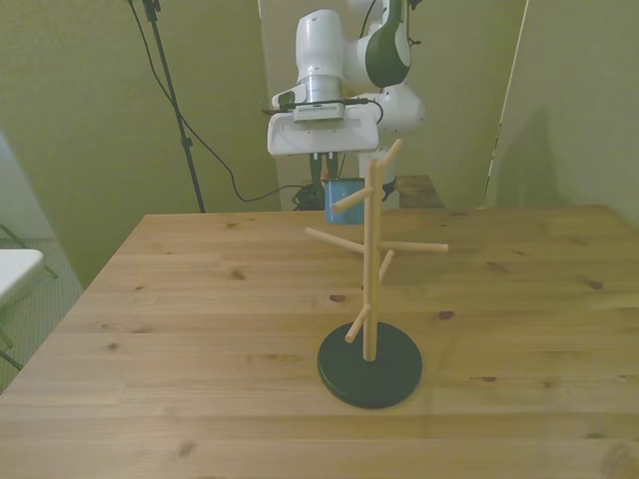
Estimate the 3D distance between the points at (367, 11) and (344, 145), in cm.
34.6
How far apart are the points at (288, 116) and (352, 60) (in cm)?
16.3
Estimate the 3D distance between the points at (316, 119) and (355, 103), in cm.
7.7
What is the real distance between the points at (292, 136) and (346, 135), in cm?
9.7
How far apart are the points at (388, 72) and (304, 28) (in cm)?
16.7
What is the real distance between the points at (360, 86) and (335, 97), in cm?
9.8
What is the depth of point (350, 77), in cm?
73.7
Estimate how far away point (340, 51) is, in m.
0.687
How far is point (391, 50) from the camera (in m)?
0.695
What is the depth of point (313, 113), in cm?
68.5
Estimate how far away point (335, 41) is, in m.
0.677
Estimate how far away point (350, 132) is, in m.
0.689
